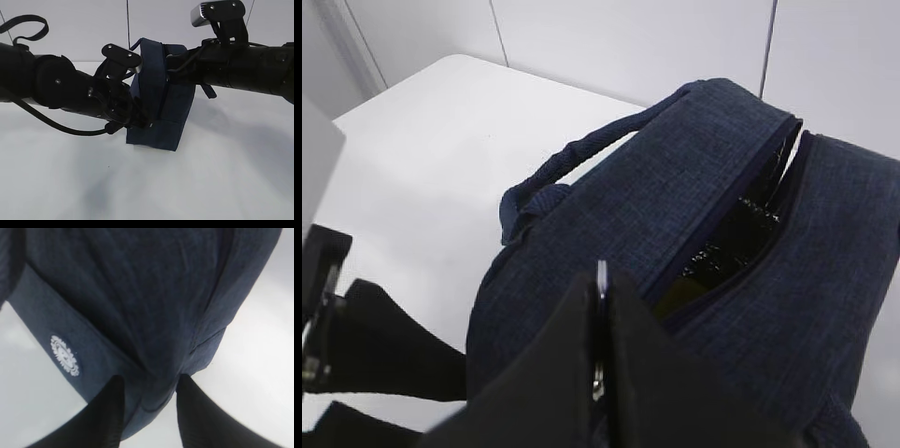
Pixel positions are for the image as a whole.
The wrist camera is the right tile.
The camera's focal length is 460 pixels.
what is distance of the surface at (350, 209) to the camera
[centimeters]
It's 53.9 cm away.
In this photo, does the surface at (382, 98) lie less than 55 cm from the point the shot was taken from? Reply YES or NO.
NO.
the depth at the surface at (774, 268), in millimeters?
Roughly 189 mm.
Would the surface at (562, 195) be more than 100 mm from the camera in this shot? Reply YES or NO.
YES.
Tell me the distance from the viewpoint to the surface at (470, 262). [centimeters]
Its depth is about 45.4 cm.
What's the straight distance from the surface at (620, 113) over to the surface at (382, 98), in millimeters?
About 390 mm apart.
